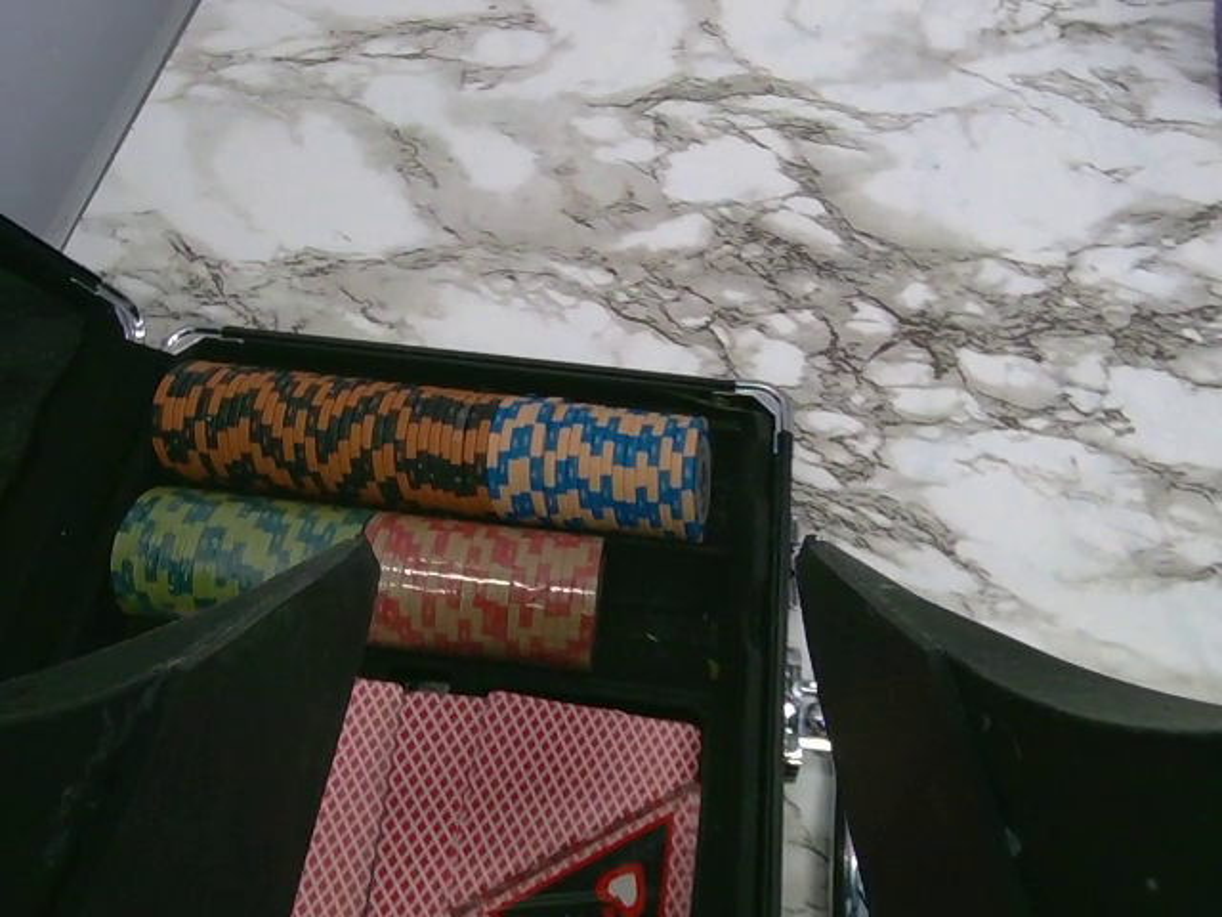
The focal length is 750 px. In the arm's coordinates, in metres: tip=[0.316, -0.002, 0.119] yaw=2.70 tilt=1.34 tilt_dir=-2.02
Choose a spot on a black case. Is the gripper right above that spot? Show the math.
Black case: at (690, 648)
Spot straight below the gripper: (586, 633)
Error right in the image ~ 0.030 m
Error up in the image ~ 0.001 m
Image right, in the arm's axes = (cos(yaw), sin(yaw)) = (cos(2.70), sin(2.70)) = (-0.904, 0.427)
Image up, in the arm's axes = (-sin(yaw), cos(yaw)) = (-0.427, -0.904)
Move = error right * image right + error up * image up = 0.030 * (-0.904, 0.427) + 0.001 * (-0.427, -0.904) = (-0.028, 0.012) m
New position = tip + move = (0.316, -0.002) + (-0.028, 0.012) = (0.288, 0.010) m
Distance to move = sqrt((-0.028)**2 + 0.012**2) = 0.030 m
Lined up (within 0.02 m)? 0.030 >= 0.02, so no
